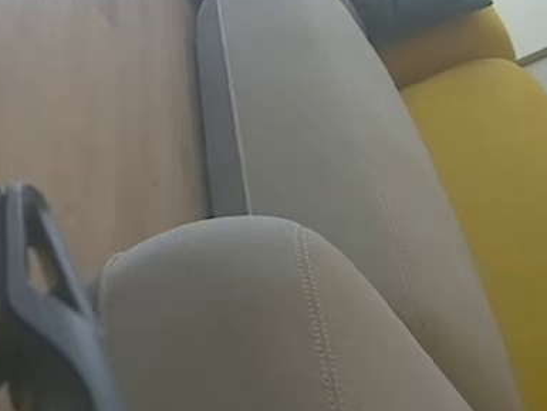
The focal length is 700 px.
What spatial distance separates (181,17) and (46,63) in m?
0.752

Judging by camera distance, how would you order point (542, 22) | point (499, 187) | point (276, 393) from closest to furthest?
1. point (276, 393)
2. point (499, 187)
3. point (542, 22)

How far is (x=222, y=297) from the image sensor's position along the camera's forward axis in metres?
0.699

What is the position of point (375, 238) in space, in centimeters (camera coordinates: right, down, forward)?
(14.5, 4.7, 119.7)

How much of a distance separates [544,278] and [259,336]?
107.7 cm

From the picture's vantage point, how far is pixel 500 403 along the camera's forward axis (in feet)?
4.316

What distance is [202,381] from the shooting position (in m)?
0.654

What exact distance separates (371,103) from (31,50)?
69.5 centimetres

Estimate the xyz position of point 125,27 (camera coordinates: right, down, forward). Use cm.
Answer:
(-28.5, -36.1, 140.0)

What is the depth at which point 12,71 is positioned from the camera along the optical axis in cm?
95.5

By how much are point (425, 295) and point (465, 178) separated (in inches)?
27.91

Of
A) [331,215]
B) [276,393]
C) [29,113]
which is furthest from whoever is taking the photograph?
[331,215]

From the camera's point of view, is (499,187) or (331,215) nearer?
(331,215)

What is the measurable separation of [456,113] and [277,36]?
0.586 metres

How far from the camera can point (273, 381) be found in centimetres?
63.7

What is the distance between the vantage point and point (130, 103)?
1283 mm

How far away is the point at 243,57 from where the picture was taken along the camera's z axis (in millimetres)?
1546

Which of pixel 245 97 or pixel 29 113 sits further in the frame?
pixel 245 97

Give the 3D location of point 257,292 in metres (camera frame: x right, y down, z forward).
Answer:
(-0.017, 0.080, 0.696)

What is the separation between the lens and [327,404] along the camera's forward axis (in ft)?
2.056

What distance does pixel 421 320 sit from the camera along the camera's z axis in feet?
3.715

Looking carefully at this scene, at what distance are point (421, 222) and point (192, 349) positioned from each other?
705mm

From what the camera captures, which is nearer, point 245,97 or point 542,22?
point 245,97
